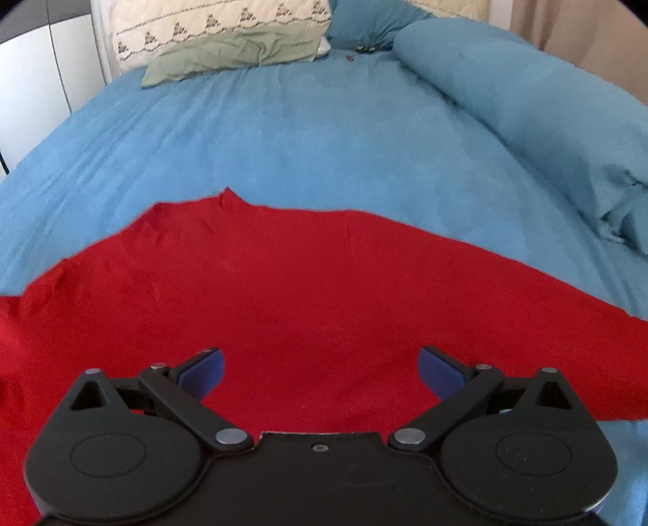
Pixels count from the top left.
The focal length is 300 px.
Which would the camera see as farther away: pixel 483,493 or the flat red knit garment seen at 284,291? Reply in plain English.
From the camera's viewpoint, the farther of pixel 483,493 and the flat red knit garment seen at 284,291 is the flat red knit garment seen at 284,291.
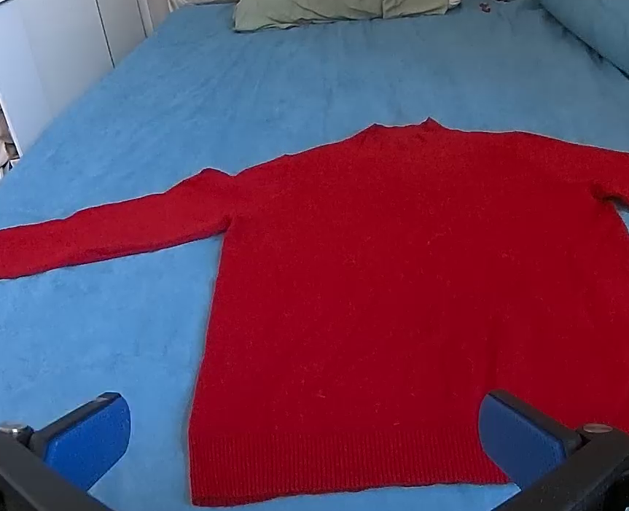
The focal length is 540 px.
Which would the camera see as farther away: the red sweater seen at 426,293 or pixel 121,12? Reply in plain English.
From the camera's viewpoint, the farther of the red sweater seen at 426,293 and pixel 121,12 is pixel 121,12.
